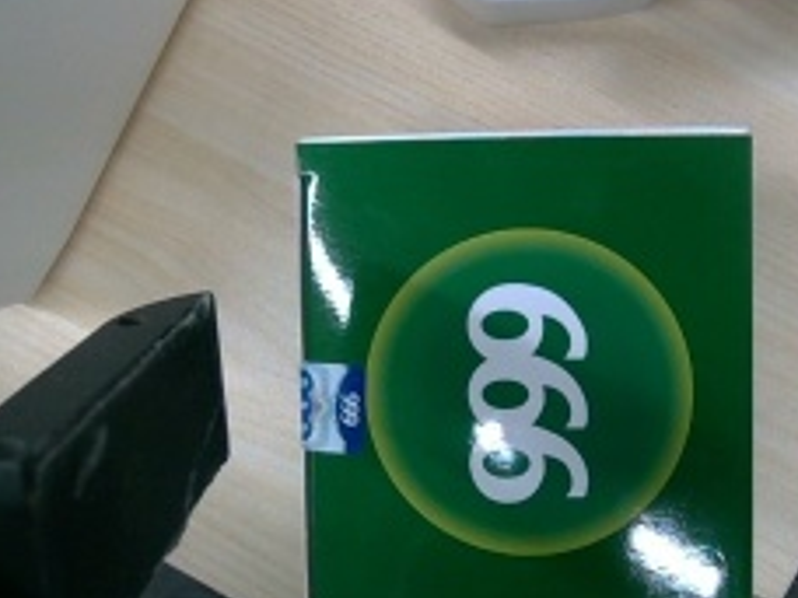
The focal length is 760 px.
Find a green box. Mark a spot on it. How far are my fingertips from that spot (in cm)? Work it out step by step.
Where the fingertips would meet: pixel (545, 320), depth ≈ 11.2 cm
Green box: pixel (530, 274), depth ≈ 12.4 cm
Ahead = object depth − fingertip depth = 12.4 − 11.2 = 1.2 cm
Right of the fingertips ≈ -0.2 cm
Down from the fingertips ≈ -0.7 cm
Straight-line distance = √(ahead² + right² + down²) = √(1.2² + (-0.2)² + (-0.7)²) = 1.4 cm
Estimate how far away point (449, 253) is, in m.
0.125
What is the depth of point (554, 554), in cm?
12.5
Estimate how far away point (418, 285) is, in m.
0.125
